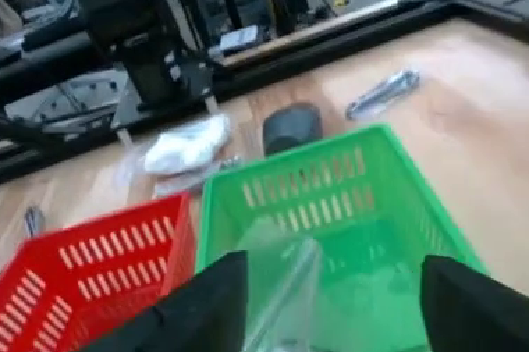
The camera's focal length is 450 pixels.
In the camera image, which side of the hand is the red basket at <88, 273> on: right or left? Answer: left
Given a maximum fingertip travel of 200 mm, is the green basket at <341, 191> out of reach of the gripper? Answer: no
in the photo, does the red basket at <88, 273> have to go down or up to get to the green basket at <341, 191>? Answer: up
